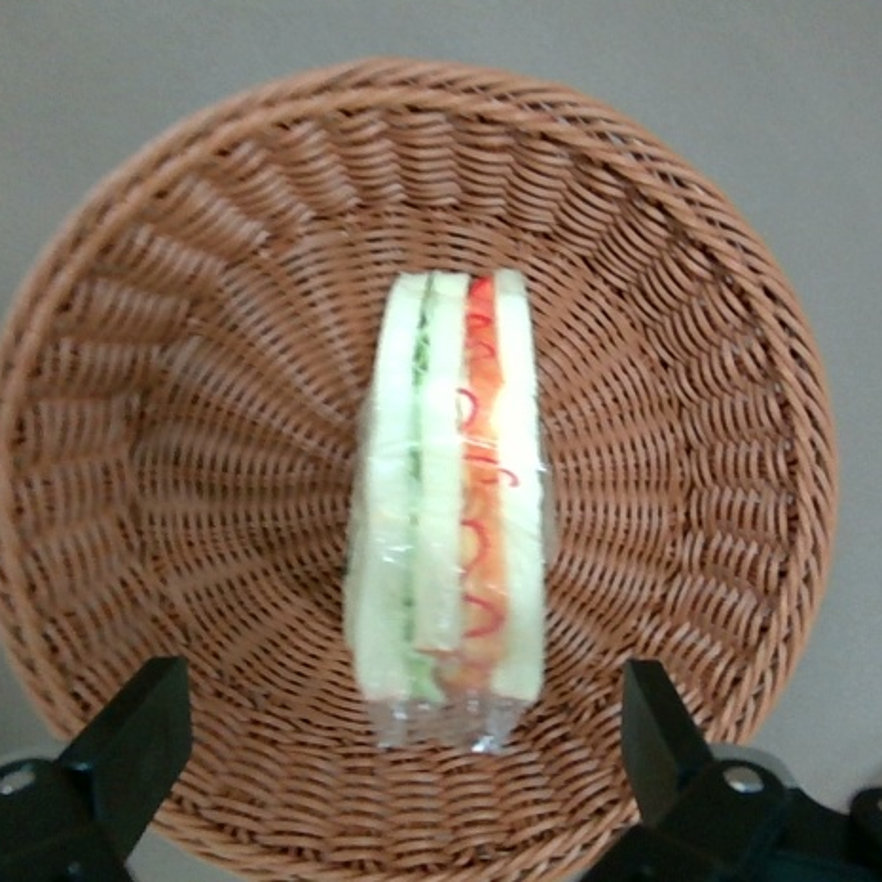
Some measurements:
The sandwich stays put; if you carried the round reddish-brown wicker basket at 139,408 there, would you move it right or left across the image?

right

Considering only down and up in the image, which one brings the gripper closer to the round reddish-brown wicker basket at 139,408?

up

